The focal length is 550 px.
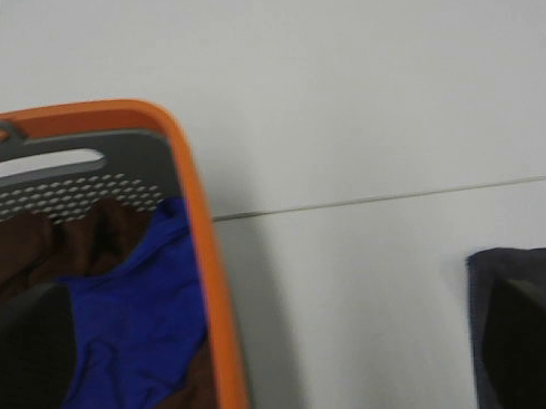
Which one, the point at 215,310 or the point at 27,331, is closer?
the point at 27,331

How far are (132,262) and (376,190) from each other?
251 millimetres

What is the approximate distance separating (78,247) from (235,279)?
0.464 ft

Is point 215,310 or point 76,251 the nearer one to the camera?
point 215,310

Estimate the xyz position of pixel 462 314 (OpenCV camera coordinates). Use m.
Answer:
(0.161, 0.093, 0.474)

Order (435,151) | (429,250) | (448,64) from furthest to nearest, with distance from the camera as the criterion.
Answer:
(448,64)
(435,151)
(429,250)

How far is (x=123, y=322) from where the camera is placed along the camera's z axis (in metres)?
0.45

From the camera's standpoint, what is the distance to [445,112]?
58.6 centimetres

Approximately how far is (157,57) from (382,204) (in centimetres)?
34.3

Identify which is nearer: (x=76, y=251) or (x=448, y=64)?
(x=76, y=251)

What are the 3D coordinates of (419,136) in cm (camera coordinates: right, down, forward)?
(15.4, -7.1, 57.3)

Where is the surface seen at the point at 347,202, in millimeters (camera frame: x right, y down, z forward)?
(74, -2, 544)

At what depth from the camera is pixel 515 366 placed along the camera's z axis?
110mm

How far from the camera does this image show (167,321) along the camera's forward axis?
437 mm

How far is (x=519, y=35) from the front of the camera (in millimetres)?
631

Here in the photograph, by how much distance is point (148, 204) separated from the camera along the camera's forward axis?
0.47 m

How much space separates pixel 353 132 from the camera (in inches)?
23.11

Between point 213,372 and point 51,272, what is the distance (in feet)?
0.56

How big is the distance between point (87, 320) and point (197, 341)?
94 millimetres

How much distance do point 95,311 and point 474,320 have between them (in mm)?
312

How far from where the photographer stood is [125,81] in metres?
0.67

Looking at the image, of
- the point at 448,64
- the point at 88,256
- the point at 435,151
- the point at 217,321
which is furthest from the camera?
the point at 448,64

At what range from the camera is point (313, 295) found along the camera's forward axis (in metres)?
0.50
